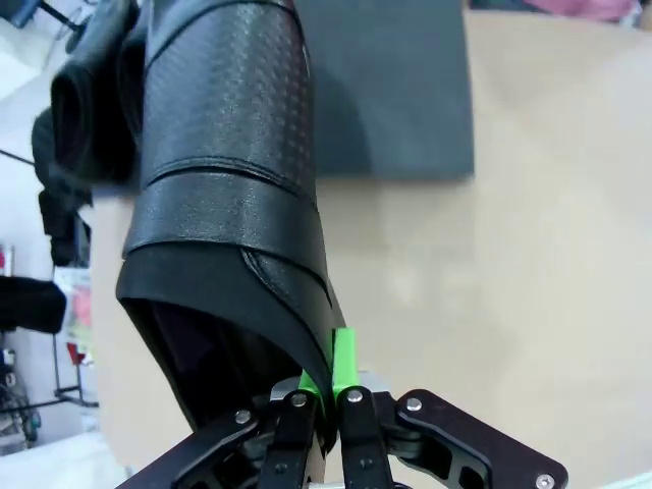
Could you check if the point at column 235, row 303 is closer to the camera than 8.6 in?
yep
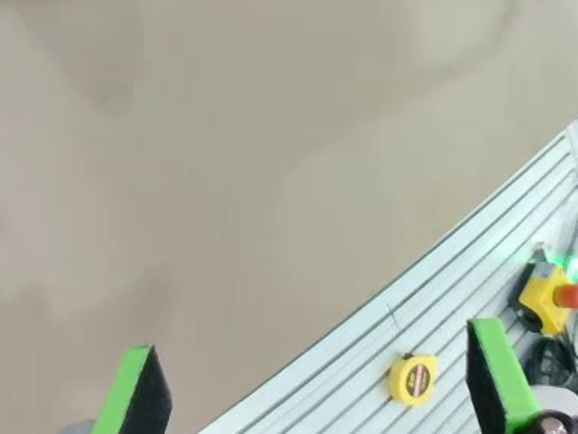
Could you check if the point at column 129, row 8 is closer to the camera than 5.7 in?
nope
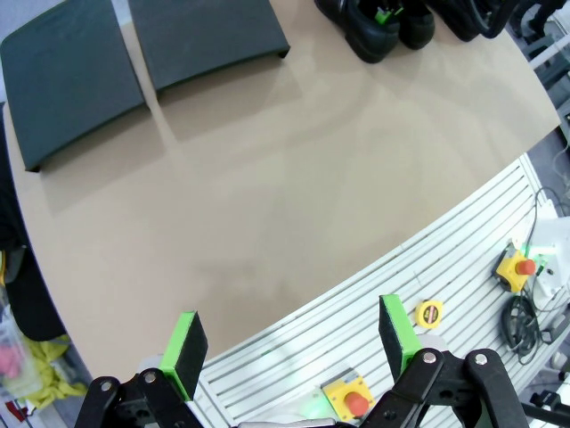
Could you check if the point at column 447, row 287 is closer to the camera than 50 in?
yep
